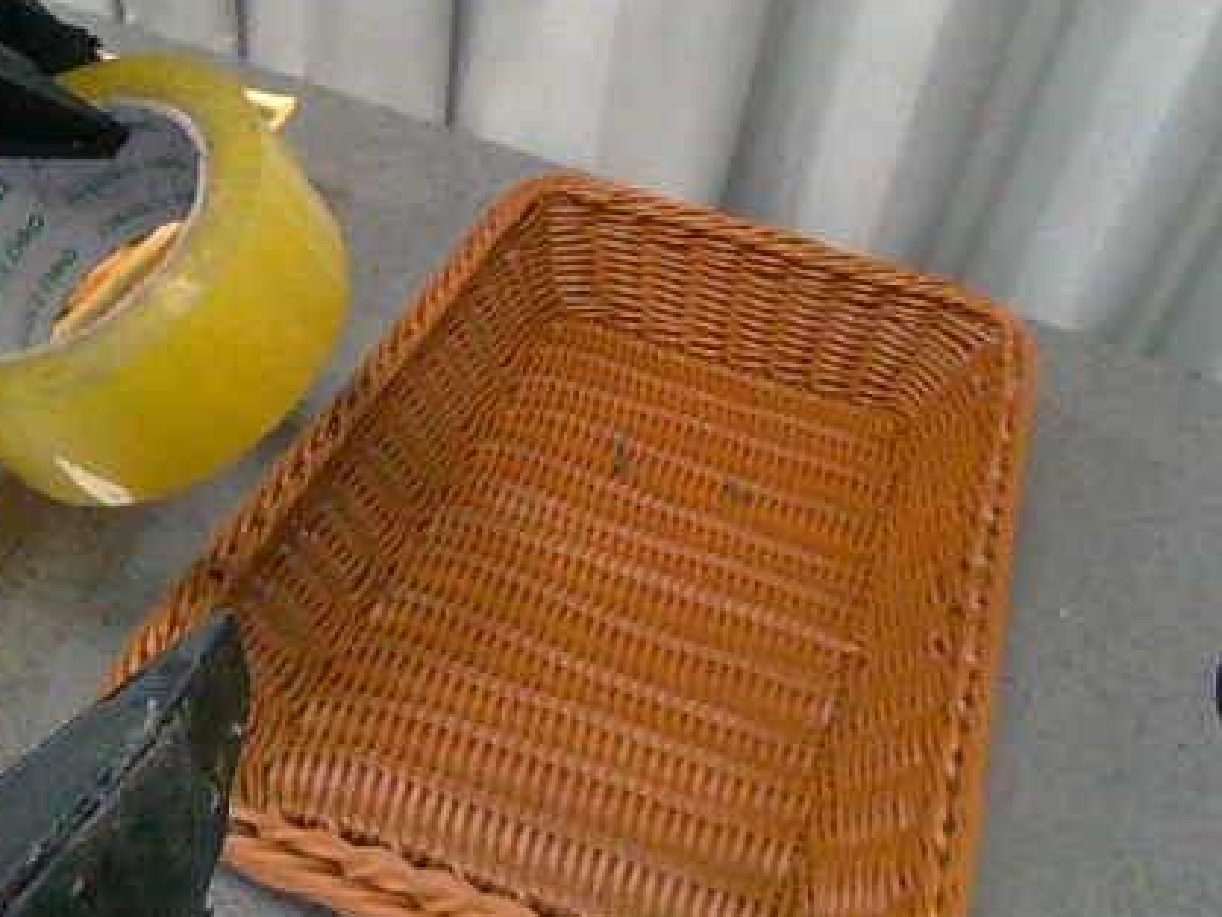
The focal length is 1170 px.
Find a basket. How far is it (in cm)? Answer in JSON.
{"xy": [618, 595], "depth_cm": 43.8}
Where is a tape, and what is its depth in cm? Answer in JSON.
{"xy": [121, 410], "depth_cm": 27.0}
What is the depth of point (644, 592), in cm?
44.3
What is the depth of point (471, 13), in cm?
67.6
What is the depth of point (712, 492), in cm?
48.5
